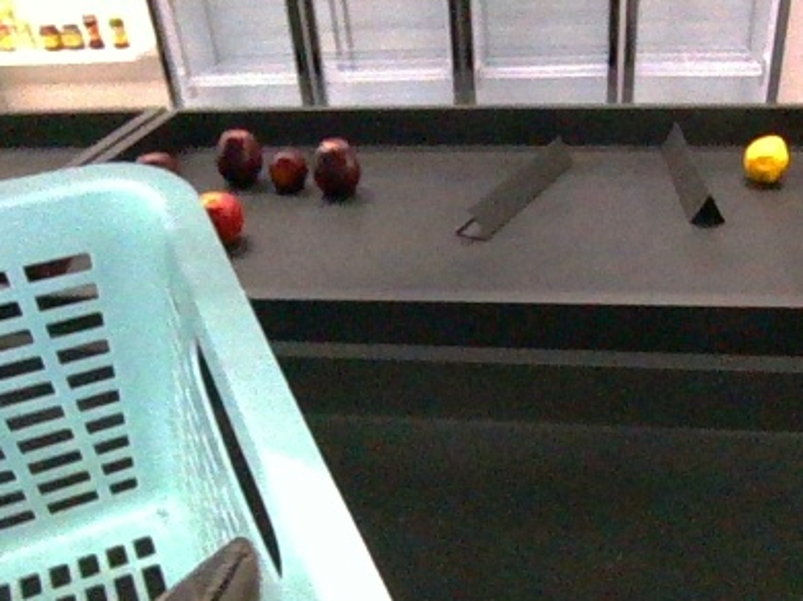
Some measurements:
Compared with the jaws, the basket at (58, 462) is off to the left.
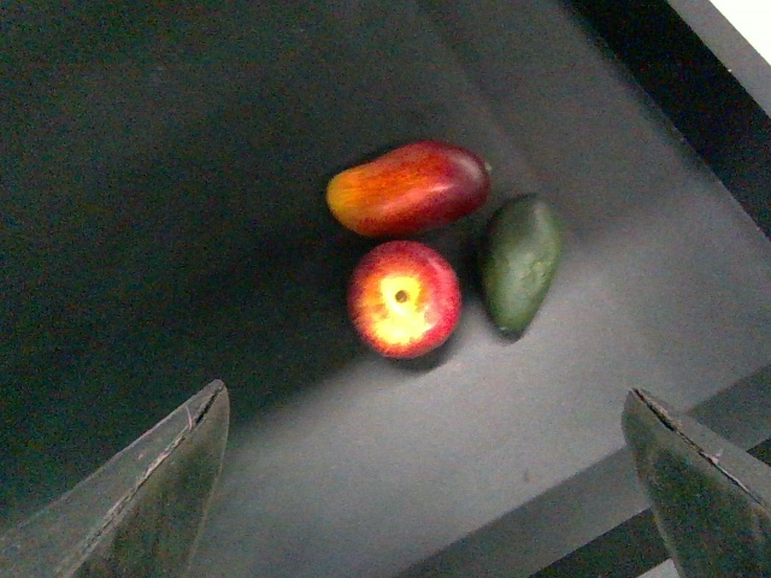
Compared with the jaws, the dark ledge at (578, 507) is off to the right.
